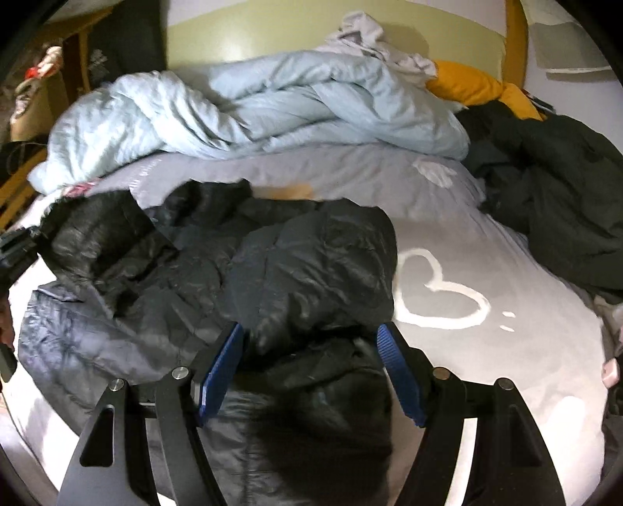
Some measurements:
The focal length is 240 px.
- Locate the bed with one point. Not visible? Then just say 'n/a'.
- [506, 350]
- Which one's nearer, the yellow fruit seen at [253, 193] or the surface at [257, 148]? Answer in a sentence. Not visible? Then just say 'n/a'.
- n/a
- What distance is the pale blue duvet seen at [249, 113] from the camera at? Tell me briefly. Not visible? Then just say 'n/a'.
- Depth: 0.503m.
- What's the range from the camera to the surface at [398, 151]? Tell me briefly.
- Maybe 0.535m.
